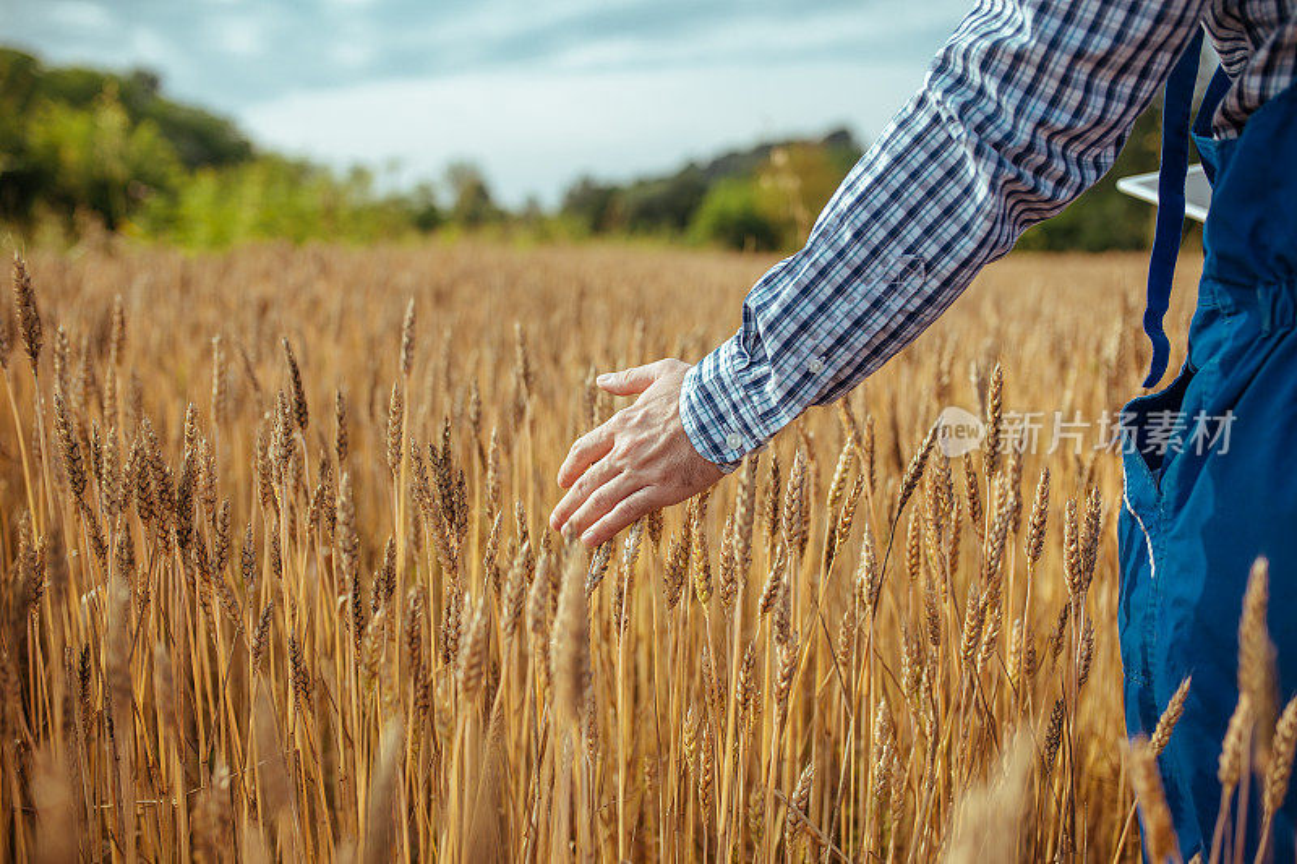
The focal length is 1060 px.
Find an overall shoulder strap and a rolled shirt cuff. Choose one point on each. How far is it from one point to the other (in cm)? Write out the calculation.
Overall shoulder strap: pixel (1171, 203), depth ≈ 88.9 cm
Rolled shirt cuff: pixel (723, 407), depth ≈ 87.0 cm
Offset in the image plane ≈ 41.4 cm
Depth offset = 88.9 − 87.0 = 1.9 cm
Straight-line distance = √(offset in the image plane² + depth offset²) = √(41.4² + 1.9²) = 41.4 cm
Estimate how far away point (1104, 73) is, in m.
0.760
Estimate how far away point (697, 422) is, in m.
0.880
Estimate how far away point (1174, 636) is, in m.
0.778
